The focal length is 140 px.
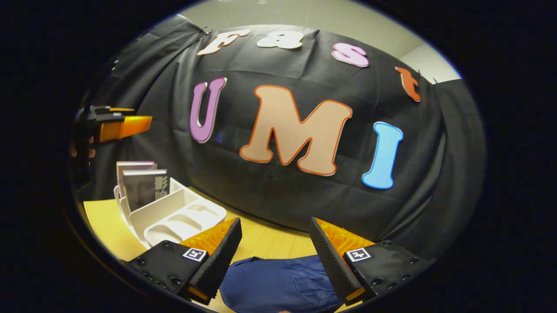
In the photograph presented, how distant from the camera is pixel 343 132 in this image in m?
0.430

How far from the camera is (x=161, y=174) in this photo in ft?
0.938

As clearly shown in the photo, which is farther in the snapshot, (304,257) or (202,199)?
(304,257)

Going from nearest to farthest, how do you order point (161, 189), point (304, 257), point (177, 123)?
point (161, 189) → point (304, 257) → point (177, 123)

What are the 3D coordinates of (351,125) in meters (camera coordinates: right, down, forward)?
(0.248, -0.135, 0.422)

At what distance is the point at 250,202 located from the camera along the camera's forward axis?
0.555 m

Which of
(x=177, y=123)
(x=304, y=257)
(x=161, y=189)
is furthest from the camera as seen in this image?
(x=177, y=123)

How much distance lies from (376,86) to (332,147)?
38.6 cm

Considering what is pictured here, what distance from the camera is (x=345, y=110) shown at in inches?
16.43

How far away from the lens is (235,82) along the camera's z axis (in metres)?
0.460

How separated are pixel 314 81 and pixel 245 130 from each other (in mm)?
333

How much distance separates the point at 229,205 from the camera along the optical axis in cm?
59.5

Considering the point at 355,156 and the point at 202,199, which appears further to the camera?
the point at 355,156

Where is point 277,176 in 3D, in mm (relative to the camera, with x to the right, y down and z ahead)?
(-6, 65, 502)

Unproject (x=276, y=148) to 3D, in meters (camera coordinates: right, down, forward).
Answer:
(-0.009, -0.045, 0.477)

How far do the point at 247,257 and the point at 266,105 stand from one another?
58.4 cm

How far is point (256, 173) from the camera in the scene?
1.687 ft

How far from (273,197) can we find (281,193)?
0.038 metres

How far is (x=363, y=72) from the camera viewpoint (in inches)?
15.81

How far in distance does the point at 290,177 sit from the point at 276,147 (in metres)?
0.130

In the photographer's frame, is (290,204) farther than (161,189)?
Yes

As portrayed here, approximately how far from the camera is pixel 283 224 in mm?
556

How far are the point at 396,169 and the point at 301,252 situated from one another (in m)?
0.532
